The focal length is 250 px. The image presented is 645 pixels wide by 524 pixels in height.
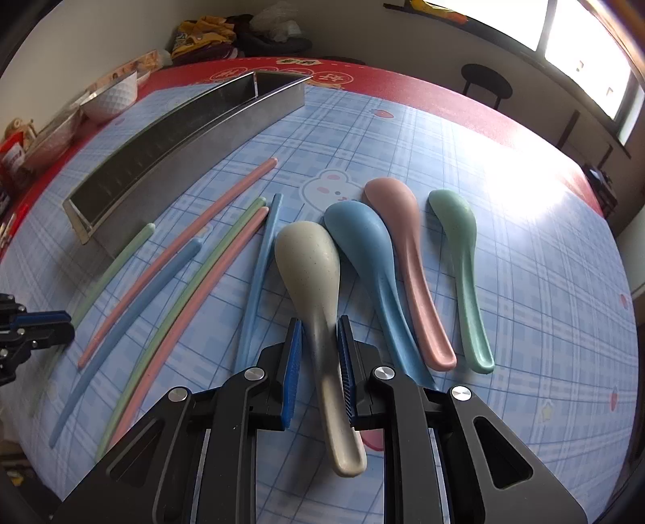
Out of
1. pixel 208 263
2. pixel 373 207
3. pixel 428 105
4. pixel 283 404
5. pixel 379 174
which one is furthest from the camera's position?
pixel 428 105

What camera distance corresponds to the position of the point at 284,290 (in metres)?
0.142

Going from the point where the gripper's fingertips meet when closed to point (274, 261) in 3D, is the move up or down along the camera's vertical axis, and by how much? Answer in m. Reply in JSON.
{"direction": "up", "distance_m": 0.040}

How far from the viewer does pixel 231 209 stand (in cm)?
17.2

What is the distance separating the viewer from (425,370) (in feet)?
0.369

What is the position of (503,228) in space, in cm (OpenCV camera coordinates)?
(16.5, -3.5, 17.4)

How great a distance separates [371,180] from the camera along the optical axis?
0.182 m

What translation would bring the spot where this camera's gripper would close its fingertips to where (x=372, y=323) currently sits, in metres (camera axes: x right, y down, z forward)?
(0.029, -0.006, 0.004)

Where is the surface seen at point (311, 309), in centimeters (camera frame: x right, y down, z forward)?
(-0.3, 2.1, 12.3)

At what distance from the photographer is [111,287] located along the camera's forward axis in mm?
136

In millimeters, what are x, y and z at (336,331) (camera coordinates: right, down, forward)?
(10, 32, 123)

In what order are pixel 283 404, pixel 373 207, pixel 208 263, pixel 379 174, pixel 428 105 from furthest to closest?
pixel 428 105
pixel 379 174
pixel 373 207
pixel 208 263
pixel 283 404

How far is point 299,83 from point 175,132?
0.481 feet

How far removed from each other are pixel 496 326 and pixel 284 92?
0.933ft

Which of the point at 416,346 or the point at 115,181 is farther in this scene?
the point at 115,181

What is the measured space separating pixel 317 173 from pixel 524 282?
192 mm

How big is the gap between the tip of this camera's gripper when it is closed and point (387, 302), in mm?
41

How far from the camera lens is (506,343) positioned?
0.125 m

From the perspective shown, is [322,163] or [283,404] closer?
[283,404]

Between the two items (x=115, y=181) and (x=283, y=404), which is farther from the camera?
(x=115, y=181)

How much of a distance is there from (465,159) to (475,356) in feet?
0.711

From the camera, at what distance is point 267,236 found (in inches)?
6.01

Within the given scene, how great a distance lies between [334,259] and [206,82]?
470 mm

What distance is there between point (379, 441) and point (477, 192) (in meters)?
0.222

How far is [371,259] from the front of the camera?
0.448ft

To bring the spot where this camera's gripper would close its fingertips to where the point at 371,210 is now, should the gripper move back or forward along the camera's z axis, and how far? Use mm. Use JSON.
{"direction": "forward", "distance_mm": 21}

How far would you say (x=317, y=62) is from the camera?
39.4cm
